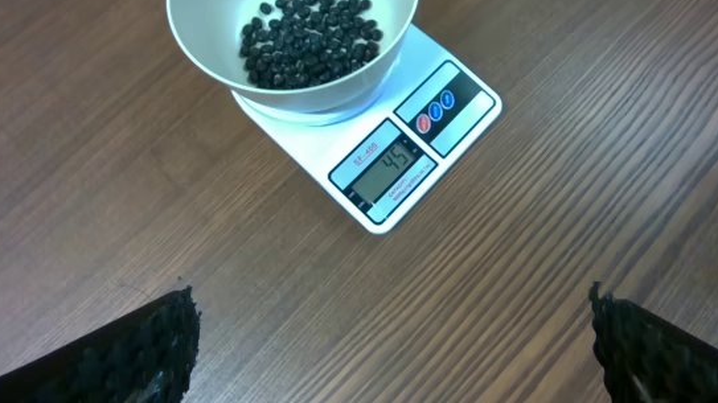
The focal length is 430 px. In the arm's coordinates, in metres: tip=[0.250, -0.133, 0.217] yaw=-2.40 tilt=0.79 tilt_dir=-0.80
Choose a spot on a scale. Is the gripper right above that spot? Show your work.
Scale: at (418, 140)
Going straight down, the gripper lands at: (413, 316)
Offset right in the picture ~ 0.003 m
Offset up in the picture ~ 0.131 m
Picture right, in the arm's axes = (cos(yaw), sin(yaw)) = (cos(-2.40), sin(-2.40)) = (-0.737, -0.675)
Picture up, in the arm's axes = (-sin(yaw), cos(yaw)) = (0.675, -0.737)
Move = offset right * picture right + offset up * picture up = 0.003 * (-0.737, -0.675) + 0.131 * (0.675, -0.737) = (0.086, -0.099) m
Goal = tip + move = (0.250, -0.133) + (0.086, -0.099) = (0.336, -0.232) m
Distance to move = sqrt(0.086**2 + (-0.099)**2) = 0.131 m
Lined up (within 0.02 m)? 0.131 >= 0.02, so no
